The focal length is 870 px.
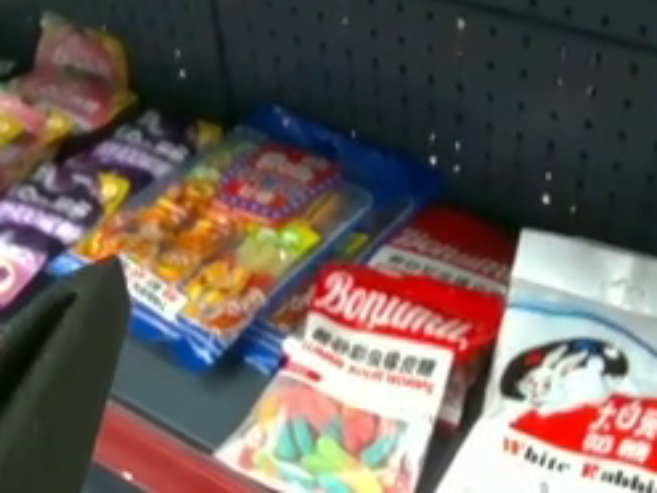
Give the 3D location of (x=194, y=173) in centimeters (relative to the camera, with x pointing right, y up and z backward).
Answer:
(-9.9, 5.4, -68.8)

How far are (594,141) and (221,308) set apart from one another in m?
0.276

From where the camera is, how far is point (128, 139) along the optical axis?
770mm

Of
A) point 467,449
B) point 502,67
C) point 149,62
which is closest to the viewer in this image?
point 467,449

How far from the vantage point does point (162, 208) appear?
0.659 metres

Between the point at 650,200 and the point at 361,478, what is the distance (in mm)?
280

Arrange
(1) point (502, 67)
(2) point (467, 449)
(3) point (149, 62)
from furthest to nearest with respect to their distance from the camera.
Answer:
(3) point (149, 62), (1) point (502, 67), (2) point (467, 449)

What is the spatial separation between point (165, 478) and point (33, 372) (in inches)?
18.45

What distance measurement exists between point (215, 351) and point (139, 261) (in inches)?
3.85

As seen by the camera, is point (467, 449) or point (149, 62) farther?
point (149, 62)

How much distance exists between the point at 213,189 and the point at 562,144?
10.13 inches

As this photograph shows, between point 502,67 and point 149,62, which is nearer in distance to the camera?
point 502,67

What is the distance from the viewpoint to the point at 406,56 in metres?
0.645

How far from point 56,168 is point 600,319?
0.467 metres

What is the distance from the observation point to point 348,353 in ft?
1.762

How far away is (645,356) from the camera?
49.5 centimetres

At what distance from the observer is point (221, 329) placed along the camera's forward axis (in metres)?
0.567

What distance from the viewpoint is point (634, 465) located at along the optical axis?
0.453 m

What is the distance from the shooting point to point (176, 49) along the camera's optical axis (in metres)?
0.796

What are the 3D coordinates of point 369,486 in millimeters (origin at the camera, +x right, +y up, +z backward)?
(25, -136, -481)

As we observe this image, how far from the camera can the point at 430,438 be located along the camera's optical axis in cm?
50.7

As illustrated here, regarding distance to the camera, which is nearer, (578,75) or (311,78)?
(578,75)

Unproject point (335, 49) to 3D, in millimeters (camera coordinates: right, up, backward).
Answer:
(8, 148, -683)
